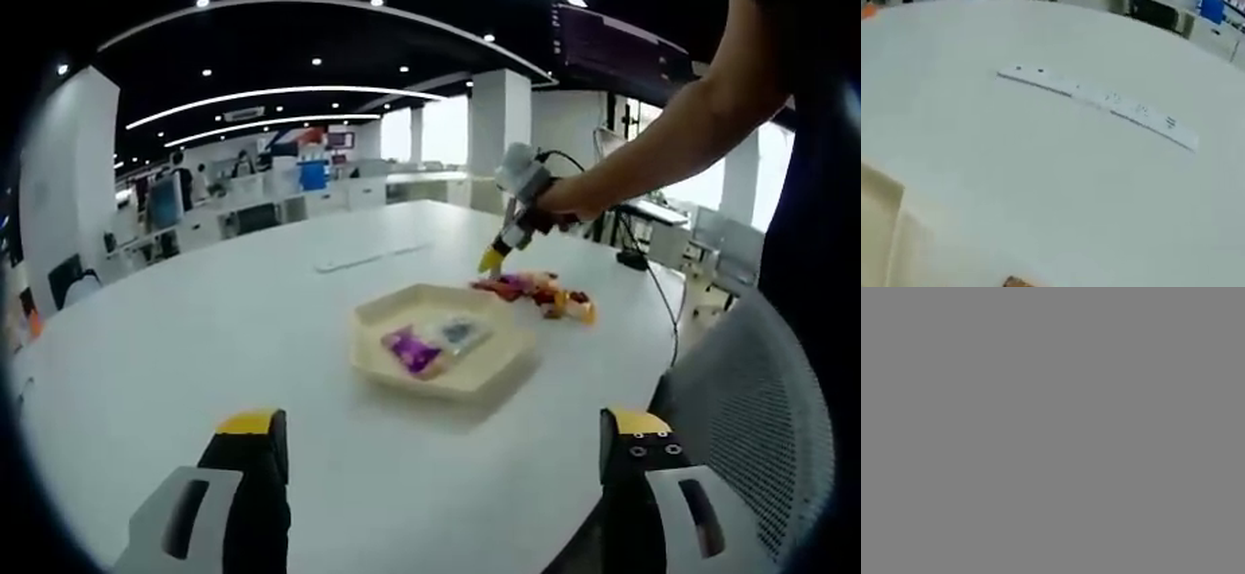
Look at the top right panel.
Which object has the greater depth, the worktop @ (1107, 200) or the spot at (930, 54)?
The more distant is the spot at (930, 54).
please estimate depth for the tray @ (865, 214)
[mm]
Approximately 165mm.
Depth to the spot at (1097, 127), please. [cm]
Approximately 28.2cm.
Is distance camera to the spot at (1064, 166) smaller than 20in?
Yes
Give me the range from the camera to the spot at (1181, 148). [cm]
Looks like 27.5cm.
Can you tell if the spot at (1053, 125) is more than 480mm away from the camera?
No
